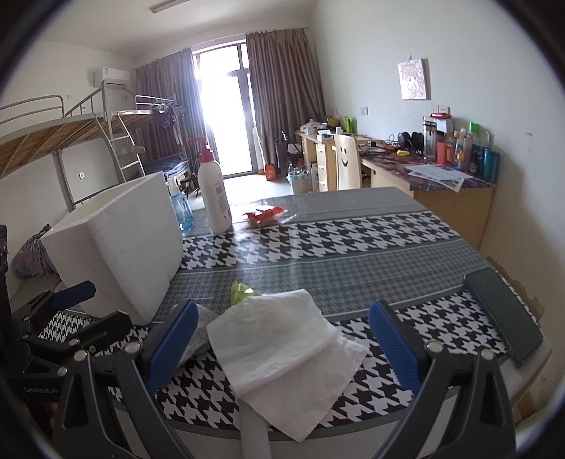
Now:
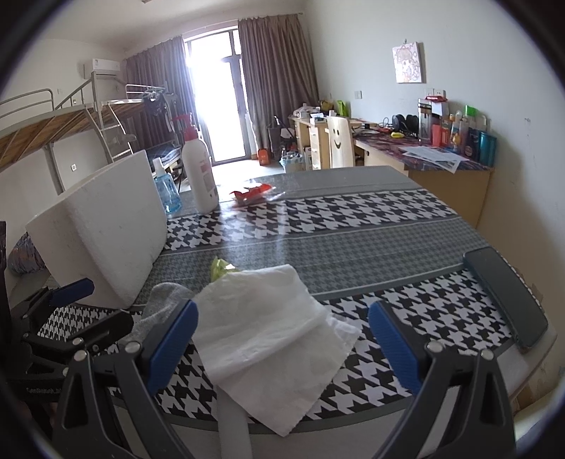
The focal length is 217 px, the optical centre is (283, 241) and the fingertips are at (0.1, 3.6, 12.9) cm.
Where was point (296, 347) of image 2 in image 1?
[311, 364]
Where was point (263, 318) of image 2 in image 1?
[282, 338]
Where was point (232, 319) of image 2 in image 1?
[254, 339]
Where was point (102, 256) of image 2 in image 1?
[124, 276]
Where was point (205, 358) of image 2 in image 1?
[230, 375]
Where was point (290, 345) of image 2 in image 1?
[305, 362]
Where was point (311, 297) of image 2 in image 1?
[324, 318]
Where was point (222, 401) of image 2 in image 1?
[245, 412]
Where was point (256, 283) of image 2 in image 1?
[275, 307]
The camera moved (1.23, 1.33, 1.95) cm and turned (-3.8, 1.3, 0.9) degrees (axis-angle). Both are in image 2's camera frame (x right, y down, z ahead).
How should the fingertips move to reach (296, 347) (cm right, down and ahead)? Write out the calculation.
Match in image 1: (311, 364)
Lens distortion: too large to triangulate
Estimated depth: about 15.9 cm
Right of the camera: about 1.0 cm
Down from the camera: about 8.5 cm
From the fingertips = (right, down, depth) - fingertips = (1.0, 8.5, 15.9) - (0.1, 3.6, 12.9) = (0.9, 4.9, 3.0) cm
Is that point where the fingertips would close? no
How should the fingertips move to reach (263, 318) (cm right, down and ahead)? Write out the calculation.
Match in image 1: (282, 338)
Lens distortion: small
Without the rotation = (282, 338) rotated by (3.8, -1.3, -0.9) degrees = (279, 321)
Shift in x = 279 - 263 = 16 px
Pixels from centre = 279 - 283 = -4 px
Depth = (focal length * move right - pixels from centre * move ahead) / shift = (217 * 1.23 - (-4) * 1.95) / 16 = (266.91 - (-7.8)) / 16 = 274.71 / 16 = 17.2 cm
Right of the camera: about -1.6 cm
Down from the camera: about 6.4 cm
From the fingertips = (right, down, depth) - fingertips = (-1.6, 6.4, 17.2) - (0.1, 3.6, 12.9) = (-1.7, 2.8, 4.3) cm
Is that point where the fingertips would close? no
